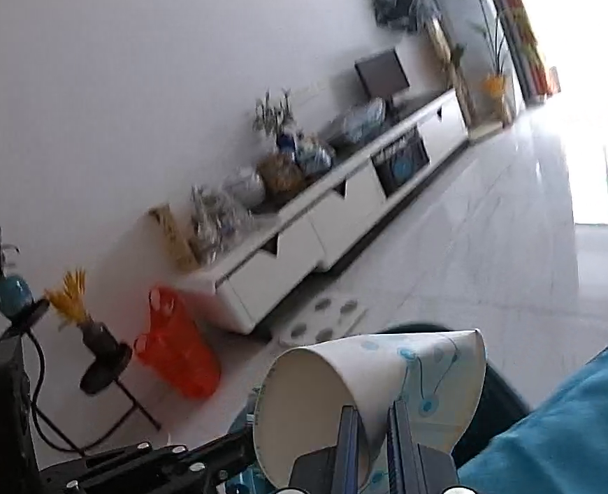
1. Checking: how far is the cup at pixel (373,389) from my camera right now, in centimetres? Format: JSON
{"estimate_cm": 11.9}
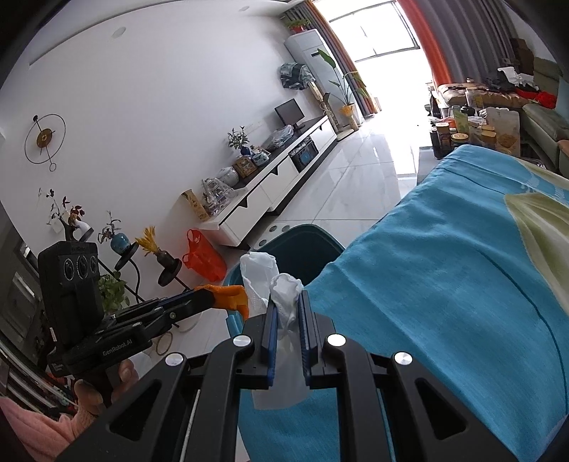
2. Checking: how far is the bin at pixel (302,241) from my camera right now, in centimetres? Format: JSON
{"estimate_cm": 38.7}
